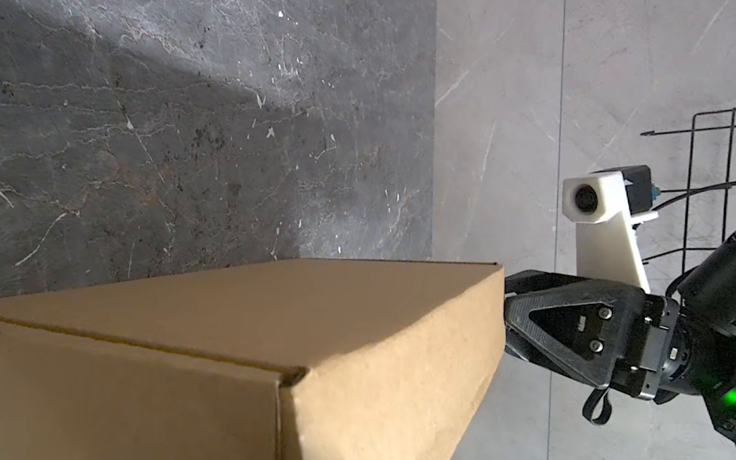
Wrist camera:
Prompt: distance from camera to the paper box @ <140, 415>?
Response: around 8.9 centimeters

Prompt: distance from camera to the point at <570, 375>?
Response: around 35.5 centimeters

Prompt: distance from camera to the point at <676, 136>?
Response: around 76.3 centimeters

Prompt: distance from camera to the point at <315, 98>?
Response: around 42.4 centimeters

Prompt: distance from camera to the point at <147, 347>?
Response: around 9.6 centimeters

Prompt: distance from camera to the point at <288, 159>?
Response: around 37.9 centimeters

